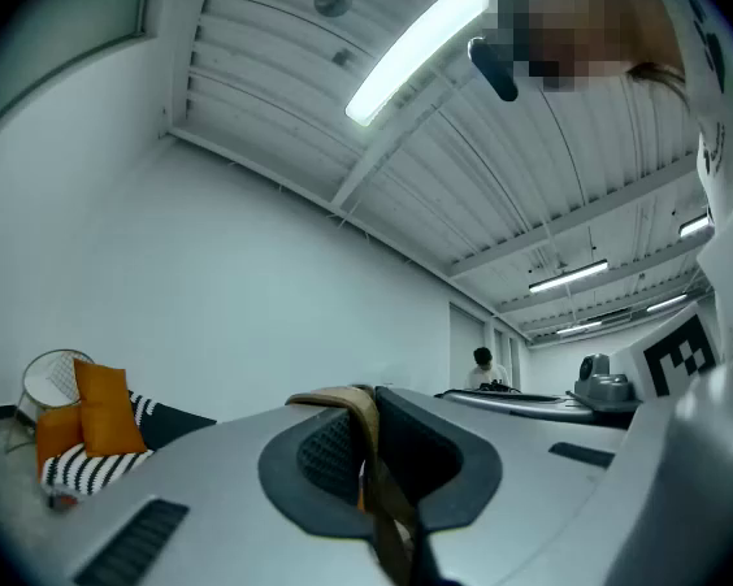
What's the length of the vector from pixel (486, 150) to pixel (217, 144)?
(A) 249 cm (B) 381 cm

A

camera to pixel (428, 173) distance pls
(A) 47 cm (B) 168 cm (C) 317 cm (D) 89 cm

B

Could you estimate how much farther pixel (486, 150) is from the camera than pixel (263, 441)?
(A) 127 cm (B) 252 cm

A

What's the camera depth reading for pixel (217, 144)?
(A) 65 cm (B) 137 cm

B

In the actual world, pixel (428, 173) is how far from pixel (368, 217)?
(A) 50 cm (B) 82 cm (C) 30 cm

B

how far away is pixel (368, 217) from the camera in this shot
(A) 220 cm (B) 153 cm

A

